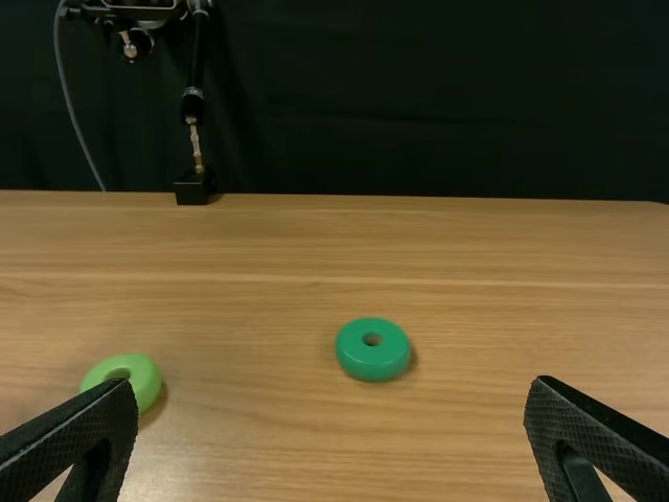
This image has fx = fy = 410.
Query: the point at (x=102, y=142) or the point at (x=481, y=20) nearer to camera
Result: The point at (x=481, y=20)
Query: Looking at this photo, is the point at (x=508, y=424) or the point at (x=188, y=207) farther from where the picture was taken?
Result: The point at (x=188, y=207)
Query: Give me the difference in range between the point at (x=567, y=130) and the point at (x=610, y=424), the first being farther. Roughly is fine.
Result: About 59 centimeters
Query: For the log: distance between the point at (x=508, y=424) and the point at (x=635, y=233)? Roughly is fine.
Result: About 39 centimeters
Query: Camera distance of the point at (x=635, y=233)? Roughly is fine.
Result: About 51 centimeters
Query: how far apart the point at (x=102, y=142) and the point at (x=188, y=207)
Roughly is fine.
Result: About 27 centimeters
